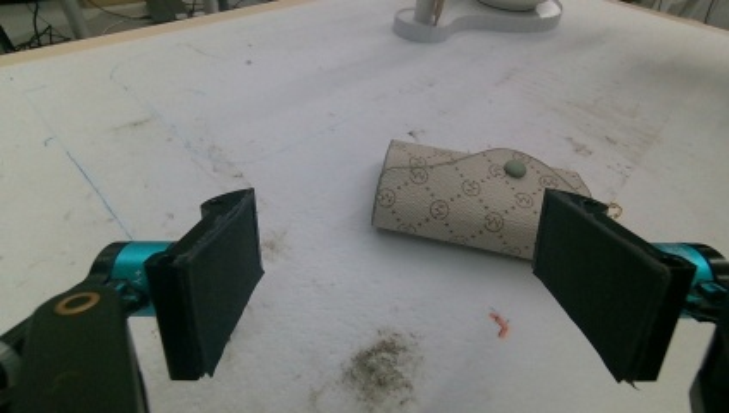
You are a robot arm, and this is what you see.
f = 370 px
[request] Looking at this photo, what's the depth of point (102, 269) (centimetres)? No need to be exact.
[reply] 8 cm or so.
[request] What distance is the key pouch at (482, 202) from the camera at (centimetres)? No need to be exact.
[reply] 17 cm.
[request] Check if point (681, 121) is closer to camera than point (203, 269).
[reply] no
[request] how about point (551, 272), is it farther than 5 cm from the camera
[reply] yes
[request] please estimate depth for point (291, 246)
Measure in centimetres. No need to be exact.
[reply] It's 18 cm away.
[request] In this image, which is closer: point (509, 126) or point (74, 274)?
[reply] That's point (74, 274).
